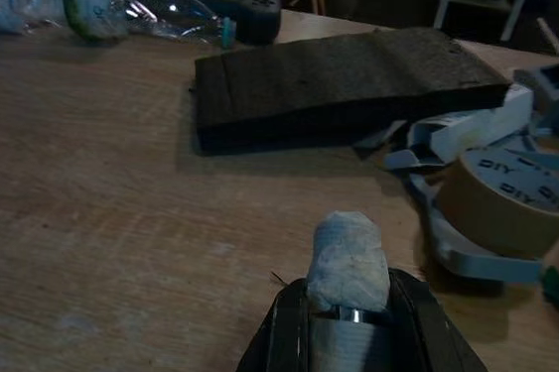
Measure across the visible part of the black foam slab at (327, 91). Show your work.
Physical size ~ 21.8 cm
Edge pixels: (194, 111), (491, 68)
Size in pixels = sqrt((491 - 194)**2 + (111 - 68)**2) = 300 px
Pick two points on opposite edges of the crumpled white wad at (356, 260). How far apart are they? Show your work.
Physical size ~ 1.9 cm
Edge pixels: (311, 259), (386, 262)
Size in pixels = sqrt((386 - 311)**2 + (262 - 259)**2) = 75 px
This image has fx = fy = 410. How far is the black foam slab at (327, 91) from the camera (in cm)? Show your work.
Depth = focal length * physical size / size in pixels = 410 * 21.8 / 300 = 29.8 cm
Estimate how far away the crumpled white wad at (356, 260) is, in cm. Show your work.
Depth = focal length * physical size / size in pixels = 410 * 1.9 / 75 = 10.4 cm
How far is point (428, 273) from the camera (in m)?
0.220
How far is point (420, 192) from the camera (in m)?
0.261
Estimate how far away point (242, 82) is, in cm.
31.0
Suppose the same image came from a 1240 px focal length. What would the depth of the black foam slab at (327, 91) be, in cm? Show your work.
Depth = focal length * physical size / size in pixels = 1240 * 21.8 / 300 = 90.1 cm
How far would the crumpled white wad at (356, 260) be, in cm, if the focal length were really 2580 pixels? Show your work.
Depth = focal length * physical size / size in pixels = 2580 * 1.9 / 75 = 65.4 cm
